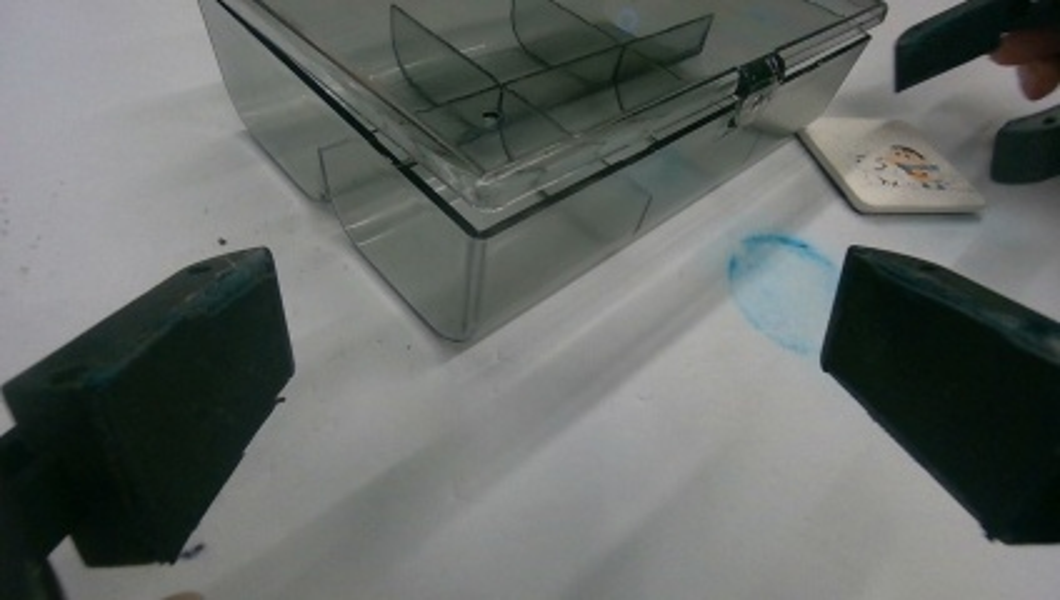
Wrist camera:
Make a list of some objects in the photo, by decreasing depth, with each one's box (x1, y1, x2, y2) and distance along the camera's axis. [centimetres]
white square coaster: [800, 118, 985, 212], 21.5 cm
clear plastic box: [200, 0, 885, 340], 18.1 cm

